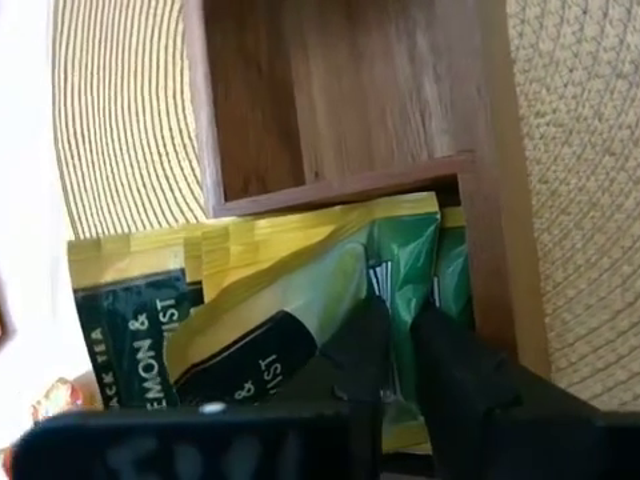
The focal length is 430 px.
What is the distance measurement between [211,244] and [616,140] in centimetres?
10.4

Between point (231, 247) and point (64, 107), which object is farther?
point (64, 107)

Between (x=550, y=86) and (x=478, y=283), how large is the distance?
0.209ft

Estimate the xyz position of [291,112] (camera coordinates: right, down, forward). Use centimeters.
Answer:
(-0.9, -4.3, 14.9)

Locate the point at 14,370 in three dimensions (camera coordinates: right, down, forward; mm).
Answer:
(-184, 79, 280)

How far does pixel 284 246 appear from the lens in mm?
100

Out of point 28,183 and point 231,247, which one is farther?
point 28,183

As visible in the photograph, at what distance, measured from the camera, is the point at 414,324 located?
93 millimetres

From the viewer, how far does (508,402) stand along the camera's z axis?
0.188 ft

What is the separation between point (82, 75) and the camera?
0.222 m

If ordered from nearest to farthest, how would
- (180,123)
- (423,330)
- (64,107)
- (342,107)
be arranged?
(423,330) < (342,107) < (180,123) < (64,107)

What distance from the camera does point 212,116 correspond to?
12.7 cm

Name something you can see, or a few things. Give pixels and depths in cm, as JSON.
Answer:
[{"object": "green-and-yellow sachets", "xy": [268, 288], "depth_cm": 9.8}]

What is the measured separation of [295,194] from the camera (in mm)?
106

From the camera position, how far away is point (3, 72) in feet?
0.860

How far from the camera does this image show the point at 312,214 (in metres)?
0.103

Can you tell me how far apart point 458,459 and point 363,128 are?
9.9 cm

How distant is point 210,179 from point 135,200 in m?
0.097
